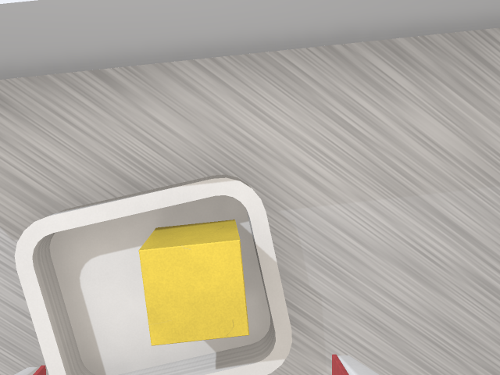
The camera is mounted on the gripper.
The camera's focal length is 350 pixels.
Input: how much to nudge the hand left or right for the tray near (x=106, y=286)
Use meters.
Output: left by 0.050 m
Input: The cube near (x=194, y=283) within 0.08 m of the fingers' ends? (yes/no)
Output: yes
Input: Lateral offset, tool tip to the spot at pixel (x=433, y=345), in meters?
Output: right by 0.126 m
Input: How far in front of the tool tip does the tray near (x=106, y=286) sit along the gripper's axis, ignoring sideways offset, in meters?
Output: 0.082 m
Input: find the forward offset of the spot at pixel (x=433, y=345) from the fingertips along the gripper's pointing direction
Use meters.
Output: 0.089 m
